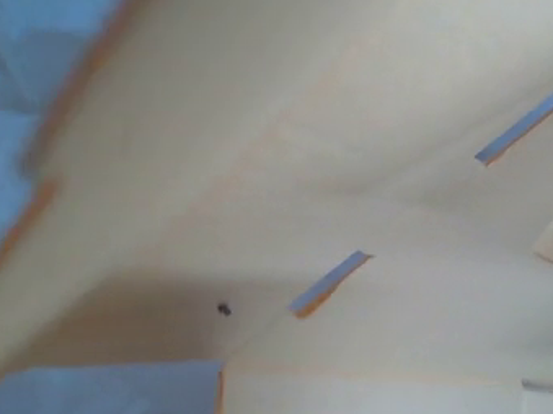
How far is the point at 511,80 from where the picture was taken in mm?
85

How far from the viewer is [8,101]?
161 millimetres

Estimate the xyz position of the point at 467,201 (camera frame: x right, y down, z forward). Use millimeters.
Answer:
(32, -1, 108)

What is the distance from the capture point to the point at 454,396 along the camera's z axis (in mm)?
220

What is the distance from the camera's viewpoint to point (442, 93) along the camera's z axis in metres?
0.081

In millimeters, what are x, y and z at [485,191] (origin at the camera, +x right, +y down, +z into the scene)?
(35, -3, 107)

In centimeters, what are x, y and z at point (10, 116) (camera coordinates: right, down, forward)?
(-6.5, -2.2, 16.0)

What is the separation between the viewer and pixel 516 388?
0.798 ft

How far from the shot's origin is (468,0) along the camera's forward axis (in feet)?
0.226

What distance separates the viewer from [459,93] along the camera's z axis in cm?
8.2

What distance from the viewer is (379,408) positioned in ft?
0.646

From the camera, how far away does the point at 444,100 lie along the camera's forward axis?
0.082 m
